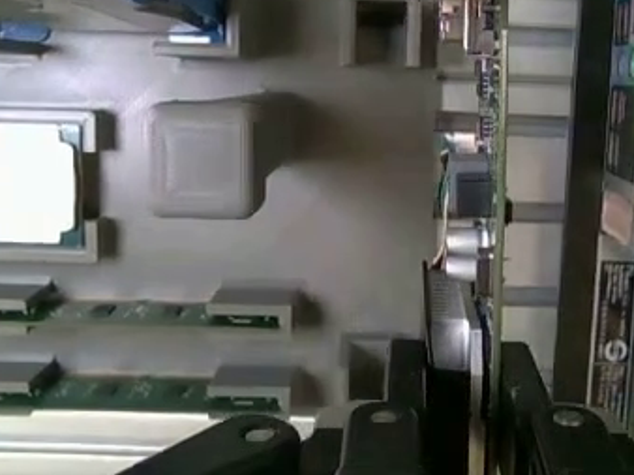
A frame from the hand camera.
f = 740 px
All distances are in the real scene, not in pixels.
Input: What distance separates pixel (347, 276) from pixel (554, 192)? No need to be exact. Write numbers in words.
Output: ten centimetres
Input: Please report the distance between the lens and pixel (402, 218). No need to be exact. Write numbers in words.
Output: thirty-three centimetres
Input: Depth reading at pixel (589, 141)? No need to be exact. Write numbers in words.
Output: thirty centimetres
